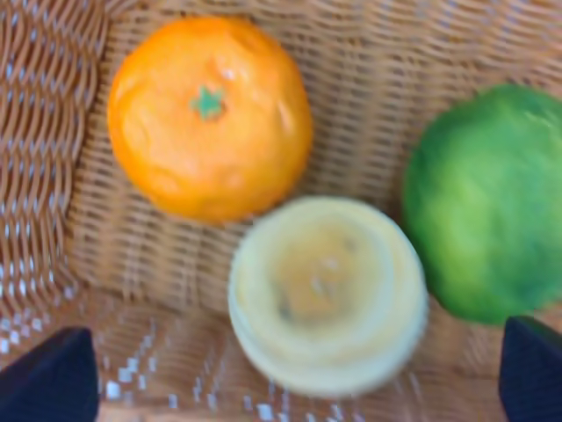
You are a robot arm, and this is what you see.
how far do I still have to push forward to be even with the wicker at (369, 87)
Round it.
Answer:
About 13 cm.
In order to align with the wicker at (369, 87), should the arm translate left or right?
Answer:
Pretty sure it's right.
